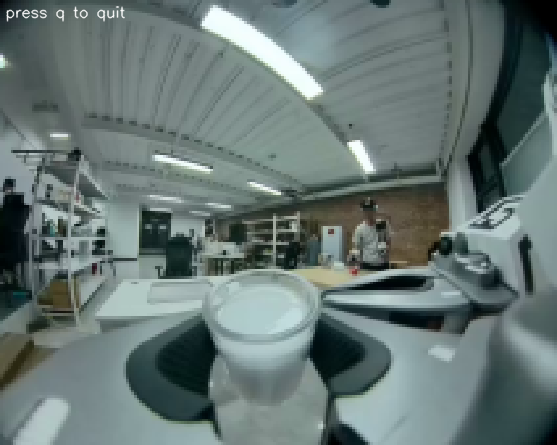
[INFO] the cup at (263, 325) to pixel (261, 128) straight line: 2.03 metres
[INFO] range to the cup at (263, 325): 0.06 metres
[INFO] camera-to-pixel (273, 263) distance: 3.64 metres
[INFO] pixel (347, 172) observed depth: 2.75 metres
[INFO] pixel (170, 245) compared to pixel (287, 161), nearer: pixel (170, 245)
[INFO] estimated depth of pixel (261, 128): 1.70 metres
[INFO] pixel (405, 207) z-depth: 2.33 metres
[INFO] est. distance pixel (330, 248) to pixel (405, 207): 1.56 metres
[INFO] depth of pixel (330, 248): 2.78 metres
